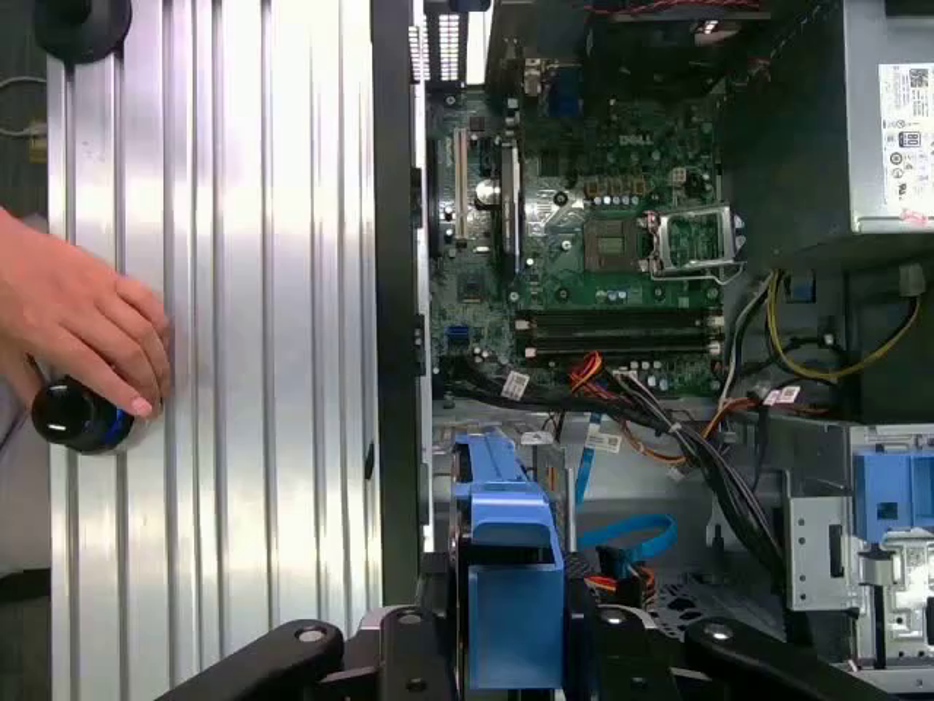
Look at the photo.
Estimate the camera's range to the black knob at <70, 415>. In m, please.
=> 0.411 meters
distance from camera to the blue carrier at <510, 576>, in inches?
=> 4.8 inches
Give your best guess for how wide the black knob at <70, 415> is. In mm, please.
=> 43 millimeters
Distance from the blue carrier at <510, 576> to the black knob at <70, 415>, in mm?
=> 410 millimeters
